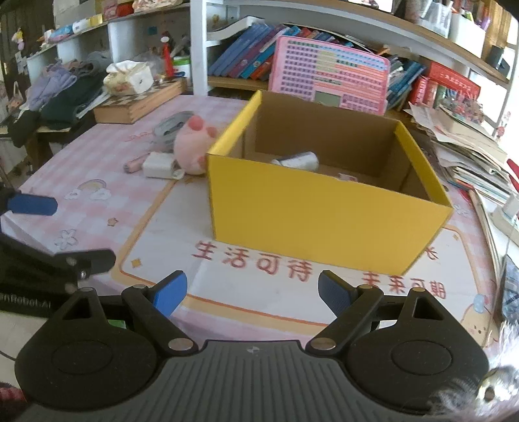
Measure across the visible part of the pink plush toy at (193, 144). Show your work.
True span ≈ 8.1 cm
Edges: (185, 171), (202, 118)
Span in pixels = √((202 - 185)² + (171 - 118)²) = 56 px
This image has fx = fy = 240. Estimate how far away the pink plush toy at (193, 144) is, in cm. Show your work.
Depth = focal length · true span / span in pixels = 240 · 8.1 / 56 = 34.7 cm
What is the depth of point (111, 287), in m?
0.233
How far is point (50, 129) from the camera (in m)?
0.513
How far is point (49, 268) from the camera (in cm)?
9.4
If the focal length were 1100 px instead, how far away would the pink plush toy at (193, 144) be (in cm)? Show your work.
Depth = focal length · true span / span in pixels = 1100 · 8.1 / 56 = 159.1 cm
